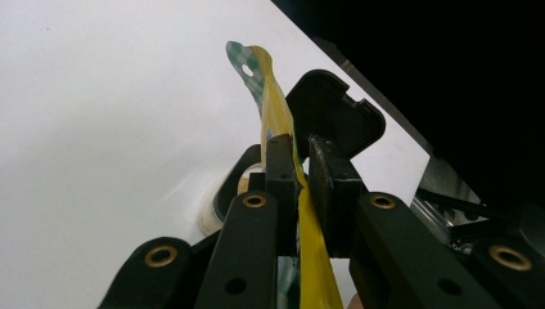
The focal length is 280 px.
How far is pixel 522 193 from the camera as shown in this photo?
47.39 inches

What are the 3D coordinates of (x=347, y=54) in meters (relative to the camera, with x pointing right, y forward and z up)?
(0.330, 1.197, 0.427)

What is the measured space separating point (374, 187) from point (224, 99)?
23.4 cm

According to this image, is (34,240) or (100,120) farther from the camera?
(100,120)

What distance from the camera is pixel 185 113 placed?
1.022 feet

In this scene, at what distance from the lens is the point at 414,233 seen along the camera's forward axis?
0.06 metres

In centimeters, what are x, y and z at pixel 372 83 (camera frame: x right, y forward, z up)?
(45.6, 125.3, 32.0)

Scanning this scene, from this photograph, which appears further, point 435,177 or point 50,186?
point 435,177

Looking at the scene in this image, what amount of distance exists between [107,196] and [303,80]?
0.653 feet

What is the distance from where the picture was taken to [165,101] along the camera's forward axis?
0.31m

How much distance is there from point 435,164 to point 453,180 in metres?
0.13

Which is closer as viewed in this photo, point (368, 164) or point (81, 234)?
point (81, 234)

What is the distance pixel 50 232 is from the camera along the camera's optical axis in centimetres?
22.2

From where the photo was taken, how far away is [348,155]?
0.22m

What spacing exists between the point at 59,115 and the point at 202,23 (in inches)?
8.19

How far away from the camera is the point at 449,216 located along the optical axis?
140.9 cm

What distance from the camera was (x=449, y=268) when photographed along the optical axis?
52mm
